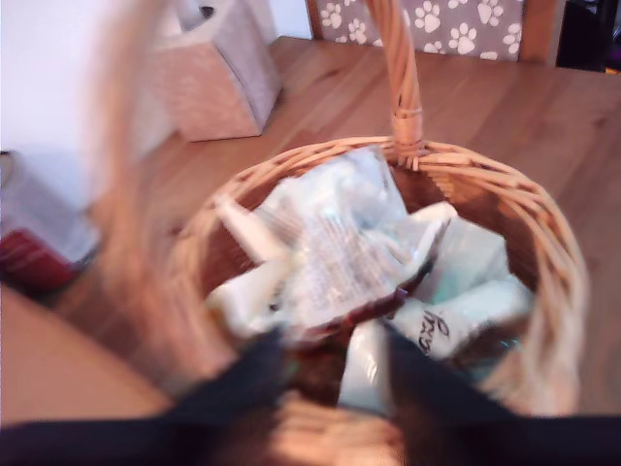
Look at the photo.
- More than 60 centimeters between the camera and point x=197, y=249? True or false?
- false
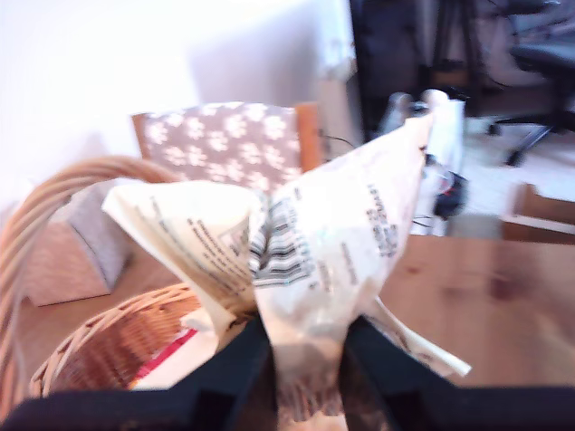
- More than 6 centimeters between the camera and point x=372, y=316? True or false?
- true
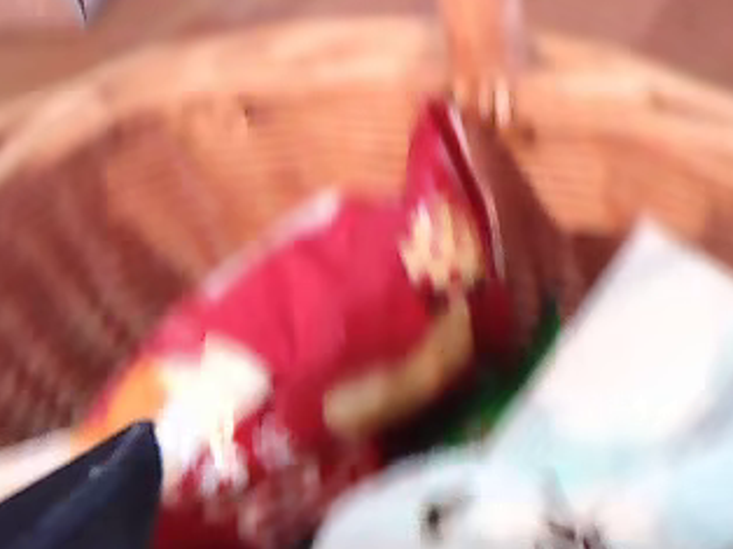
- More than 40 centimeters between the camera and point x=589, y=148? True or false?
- false
